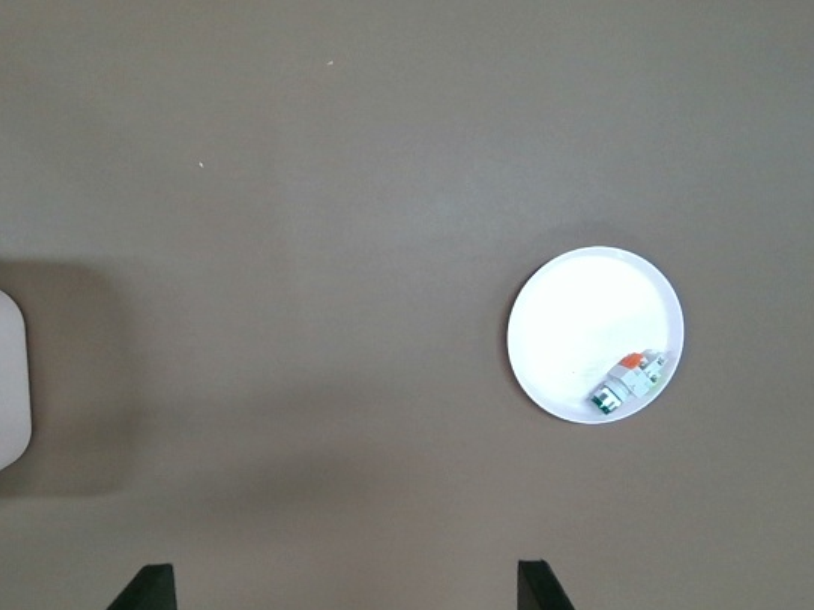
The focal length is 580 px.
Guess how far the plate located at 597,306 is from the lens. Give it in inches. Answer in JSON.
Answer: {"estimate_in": 24.0}
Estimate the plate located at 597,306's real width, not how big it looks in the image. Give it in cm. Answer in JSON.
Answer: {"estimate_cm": 18.5}
